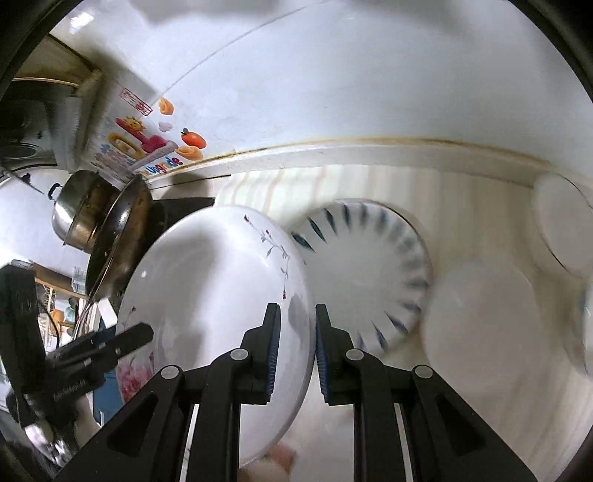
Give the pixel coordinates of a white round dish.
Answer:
(563, 223)

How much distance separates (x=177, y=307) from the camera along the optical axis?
0.604 feet

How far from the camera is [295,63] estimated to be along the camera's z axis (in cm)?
17.5

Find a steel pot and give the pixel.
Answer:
[78,211]

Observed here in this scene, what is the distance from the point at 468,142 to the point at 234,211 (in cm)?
25.6

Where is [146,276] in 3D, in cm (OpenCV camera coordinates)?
(-14.0, 2.5, 17.8)

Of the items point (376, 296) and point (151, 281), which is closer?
point (151, 281)

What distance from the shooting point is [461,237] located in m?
0.205

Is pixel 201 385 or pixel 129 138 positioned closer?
pixel 201 385

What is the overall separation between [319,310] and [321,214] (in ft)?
0.657

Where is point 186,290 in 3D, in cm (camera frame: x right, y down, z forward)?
(-9.9, 3.6, 18.5)

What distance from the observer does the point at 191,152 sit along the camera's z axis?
417 mm

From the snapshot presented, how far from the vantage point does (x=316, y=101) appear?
8.78 inches

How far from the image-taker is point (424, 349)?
0.187 metres

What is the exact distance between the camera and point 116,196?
0.584 m

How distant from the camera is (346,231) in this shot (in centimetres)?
27.3

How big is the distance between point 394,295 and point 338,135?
207mm

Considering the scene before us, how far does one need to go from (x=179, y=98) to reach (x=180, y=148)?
0.567 ft

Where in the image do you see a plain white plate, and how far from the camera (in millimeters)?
(489, 323), 161 millimeters

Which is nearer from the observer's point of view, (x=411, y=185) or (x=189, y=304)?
(x=189, y=304)
